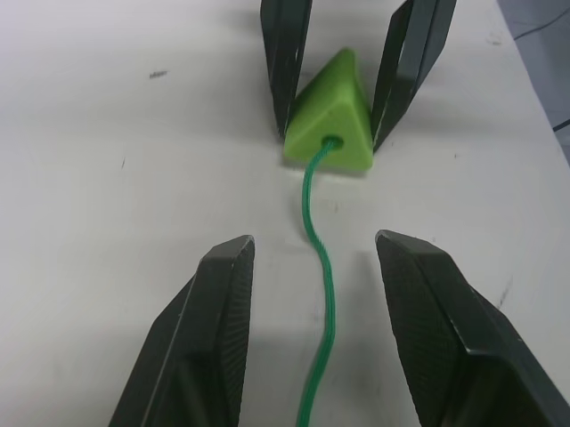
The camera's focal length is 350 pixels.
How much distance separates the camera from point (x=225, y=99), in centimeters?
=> 13.8cm
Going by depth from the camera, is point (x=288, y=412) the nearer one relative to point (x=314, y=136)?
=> yes
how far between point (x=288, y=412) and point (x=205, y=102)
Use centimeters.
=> 11.0cm
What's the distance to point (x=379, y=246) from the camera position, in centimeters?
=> 9.3cm
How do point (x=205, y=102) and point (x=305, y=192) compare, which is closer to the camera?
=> point (x=305, y=192)
